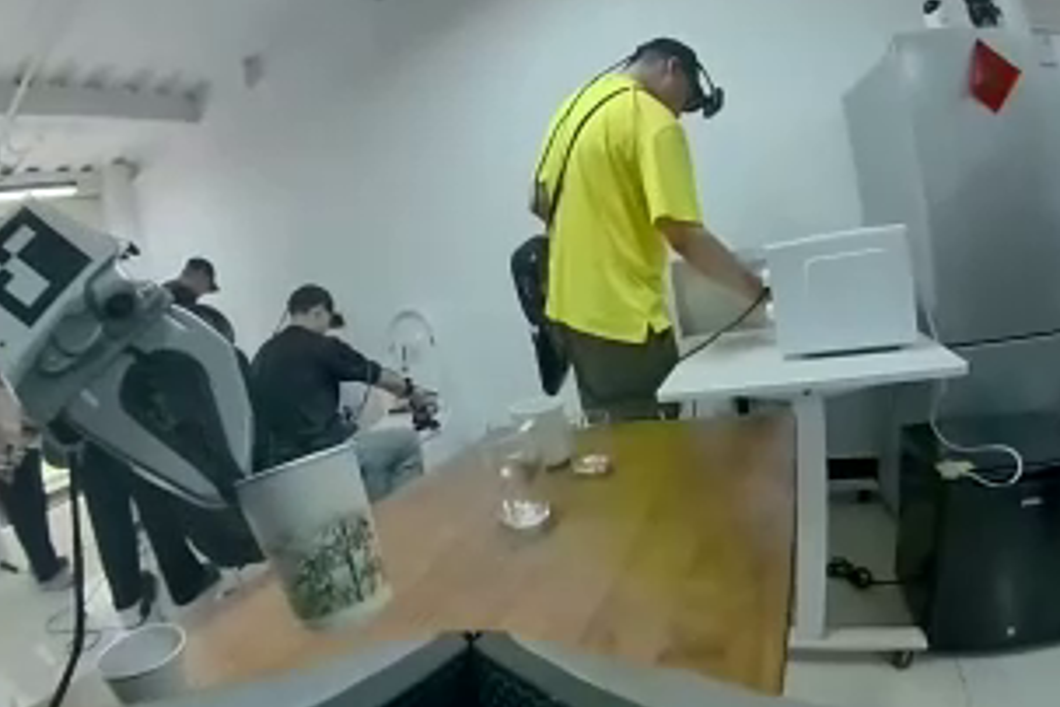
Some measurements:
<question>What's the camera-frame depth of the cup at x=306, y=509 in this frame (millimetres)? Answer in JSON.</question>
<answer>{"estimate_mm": 255}</answer>
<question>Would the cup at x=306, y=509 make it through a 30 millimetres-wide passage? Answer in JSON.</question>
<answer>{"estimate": false}</answer>
